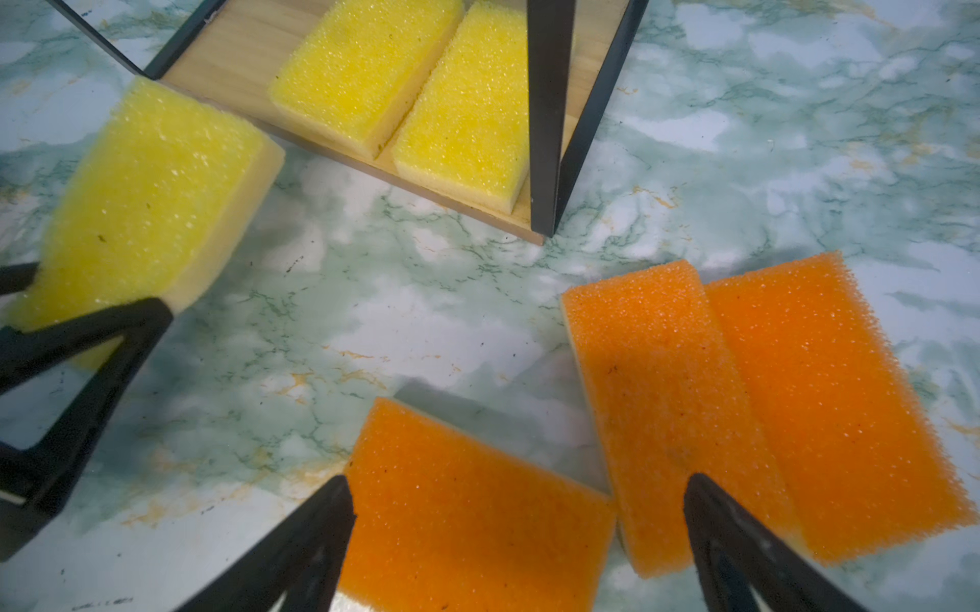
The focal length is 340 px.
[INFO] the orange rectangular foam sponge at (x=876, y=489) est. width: 6.9 centimeters.
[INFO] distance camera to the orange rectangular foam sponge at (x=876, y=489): 14.0 centimeters.
